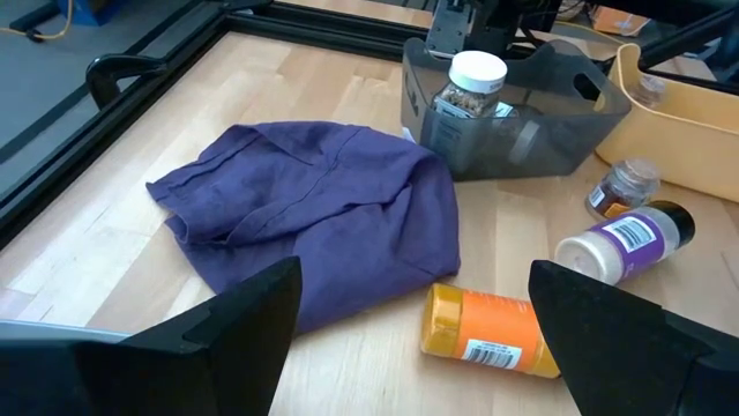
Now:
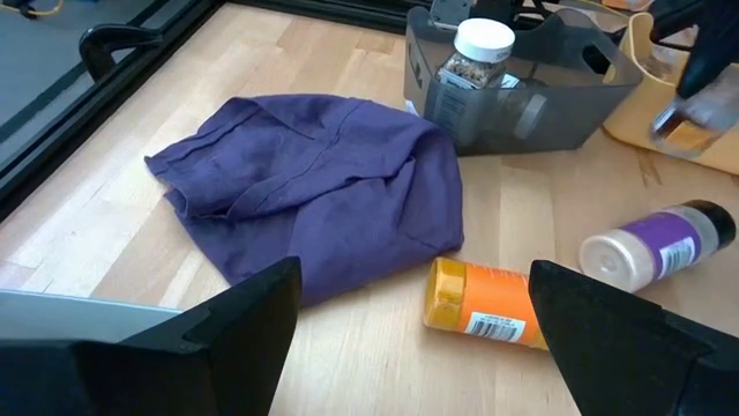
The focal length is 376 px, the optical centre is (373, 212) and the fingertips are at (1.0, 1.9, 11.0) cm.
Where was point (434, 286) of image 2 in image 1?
[431, 312]
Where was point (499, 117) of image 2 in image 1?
[493, 144]
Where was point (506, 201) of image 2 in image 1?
[502, 227]
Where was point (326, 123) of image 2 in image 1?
[324, 149]
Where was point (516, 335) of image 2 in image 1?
[512, 362]
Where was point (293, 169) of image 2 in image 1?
[293, 195]
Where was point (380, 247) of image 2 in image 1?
[378, 273]
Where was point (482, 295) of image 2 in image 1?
[478, 321]
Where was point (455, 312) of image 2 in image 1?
[452, 339]
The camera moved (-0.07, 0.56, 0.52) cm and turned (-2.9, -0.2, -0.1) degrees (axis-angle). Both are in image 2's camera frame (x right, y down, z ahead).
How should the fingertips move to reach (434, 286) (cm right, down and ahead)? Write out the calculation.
In image 1: (431, 312)
Lens distortion: small
Without the rotation = (431, 312) rotated by (2.9, 0.2, 0.1) degrees = (431, 292)
Shift in y = 292 - 286 = 6 px, too small to triangulate
Estimated depth ≈ 24.2 cm
Right of the camera = (x - centre x) * depth / focal length = (434 - 373) * 24.2 / 376 = 3.9 cm
Down from the camera = (y - centre y) * depth / focal length = (286 - 212) * 24.2 / 376 = 4.8 cm
From the fingertips = (right, down, depth) - fingertips = (3.9, 4.8, 24.2) - (1.0, 1.9, 11.0) = (2.9, 2.9, 13.2) cm
Between the fingers? no
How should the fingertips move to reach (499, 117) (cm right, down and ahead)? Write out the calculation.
In image 1: (493, 144)
Lens distortion: small
Without the rotation = (493, 144) rotated by (2.9, 0.2, 0.1) degrees = (496, 124)
Shift in y = 124 - 117 = 7 px, too small to triangulate
Estimated depth ≈ 33.1 cm
Right of the camera = (x - centre x) * depth / focal length = (499 - 373) * 33.1 / 376 = 11.1 cm
Down from the camera = (y - centre y) * depth / focal length = (117 - 212) * 33.1 / 376 = -8.4 cm
From the fingertips = (right, down, depth) - fingertips = (11.1, -8.4, 33.1) - (1.0, 1.9, 11.0) = (10.1, -10.3, 22.1) cm
Between the fingers? no
